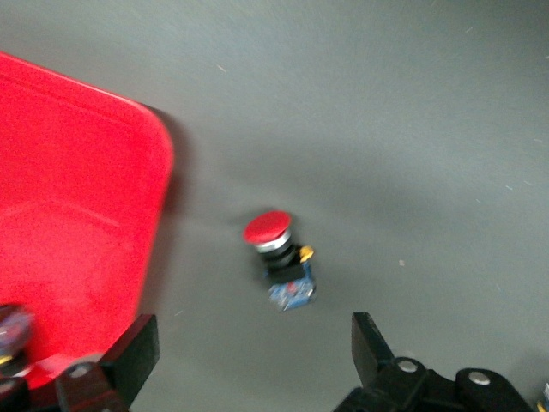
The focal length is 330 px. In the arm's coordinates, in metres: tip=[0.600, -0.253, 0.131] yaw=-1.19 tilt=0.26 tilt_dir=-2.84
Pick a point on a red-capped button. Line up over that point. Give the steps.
Red-capped button: pixel (268, 227)
Where the gripper would land: (266, 244)
Gap right in the image ≈ 0.001 m
Gap up in the image ≈ 0.011 m
Image right, in the arm's axes = (cos(yaw), sin(yaw)) = (cos(-1.19), sin(-1.19)) = (0.372, -0.928)
Image up, in the arm's axes = (-sin(yaw), cos(yaw)) = (0.928, 0.372)
Move = gap right · image right + gap up · image up = 0.001 · (0.372, -0.928) + 0.011 · (0.928, 0.372) = (0.011, 0.003) m
New position = tip + move = (0.600, -0.253) + (0.011, 0.003) = (0.611, -0.250) m
Distance to move = √(0.011² + 0.003²) = 0.011 m
Lined up before the move (within 0.02 m)? 0.011 < 0.02, so yes
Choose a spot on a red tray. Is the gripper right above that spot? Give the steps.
Red tray: pixel (87, 156)
Where the gripper would land: (266, 244)
Gap right in the image ≈ -0.145 m
Gap up in the image ≈ 0.067 m
Image right, in the arm's axes = (cos(yaw), sin(yaw)) = (cos(-1.19), sin(-1.19)) = (0.372, -0.928)
Image up, in the arm's axes = (-sin(yaw), cos(yaw)) = (0.928, 0.372)
Move = gap right · image right + gap up · image up = -0.145 · (0.372, -0.928) + 0.067 · (0.928, 0.372) = (0.008, 0.159) m
New position = tip + move = (0.600, -0.253) + (0.008, 0.159) = (0.608, -0.094) m
Distance to move = √(0.008² + 0.159²) = 0.159 m
Lined up (within 0.02 m)? 0.159 ≥ 0.02, so no
